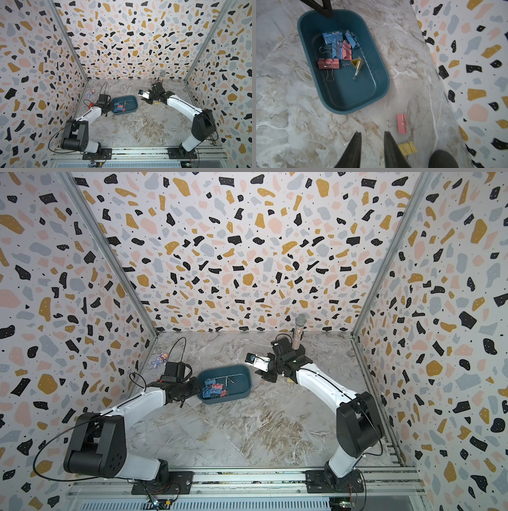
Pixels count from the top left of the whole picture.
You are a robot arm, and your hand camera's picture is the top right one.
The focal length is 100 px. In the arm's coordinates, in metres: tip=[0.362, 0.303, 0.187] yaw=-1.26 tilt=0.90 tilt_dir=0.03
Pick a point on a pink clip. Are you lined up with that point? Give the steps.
Pink clip: at (401, 123)
Going straight down, the gripper lands at: (351, 128)
Offset right in the picture ≈ 0.140 m
Offset up in the picture ≈ 0.011 m
Picture right, in the arm's axes = (cos(yaw), sin(yaw)) = (cos(-1.26), sin(-1.26)) = (0.306, -0.952)
Picture up, in the arm's axes = (-sin(yaw), cos(yaw)) = (0.952, 0.306)
Move = offset right × picture right + offset up × picture up = 0.140 × (0.306, -0.952) + 0.011 × (0.952, 0.306) = (0.053, -0.130) m
Goal = tip + move = (0.362, 0.303) + (0.053, -0.130) = (0.415, 0.173) m
Distance to move = √(0.053² + (-0.130)²) = 0.140 m
Lined up (within 0.02 m)? 0.140 ≥ 0.02, so no
